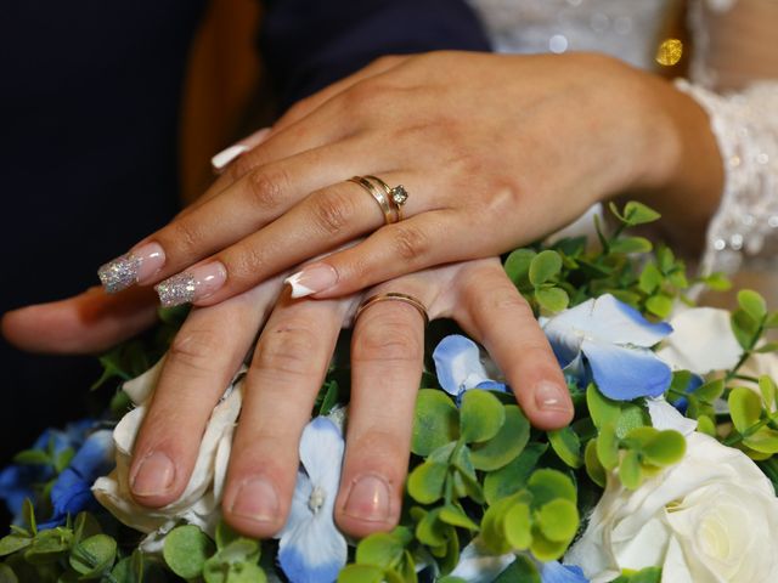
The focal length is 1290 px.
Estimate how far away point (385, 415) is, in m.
0.35
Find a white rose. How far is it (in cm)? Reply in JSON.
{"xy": [202, 474], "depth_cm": 35.2}
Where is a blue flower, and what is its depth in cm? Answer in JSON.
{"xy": [610, 347], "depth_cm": 35.1}
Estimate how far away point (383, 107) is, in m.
0.45
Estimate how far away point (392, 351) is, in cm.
36.5
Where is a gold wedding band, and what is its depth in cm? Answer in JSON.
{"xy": [393, 299], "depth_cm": 39.5}
